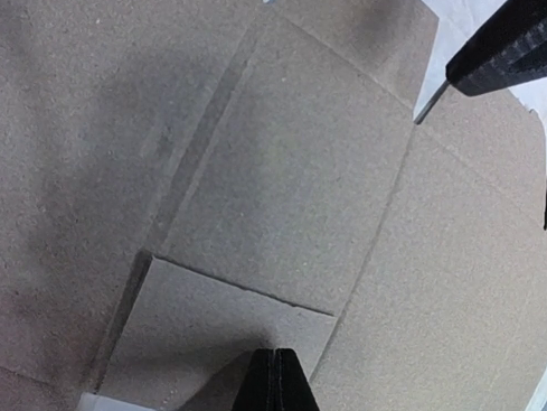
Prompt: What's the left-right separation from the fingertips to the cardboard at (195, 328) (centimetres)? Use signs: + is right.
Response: -1.9

